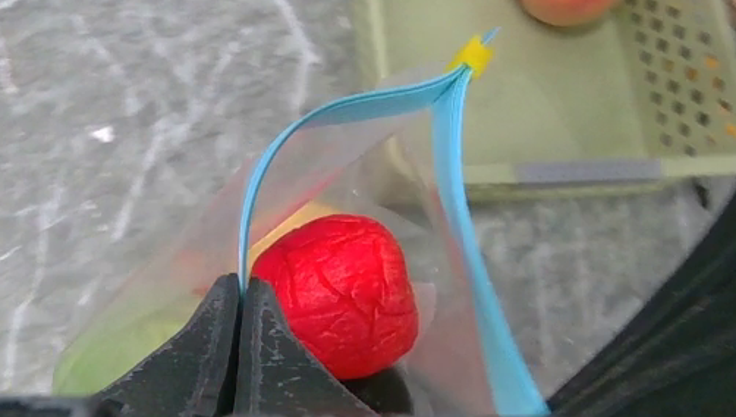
Q: Say the depth of point (591, 266). In m, please.
A: 0.428
Q: I'd like to know which is nearer the camera: point (661, 367) or point (513, 144).
A: point (661, 367)
Q: Could you work out the distance between point (727, 35) and point (661, 367) in m?
A: 0.328
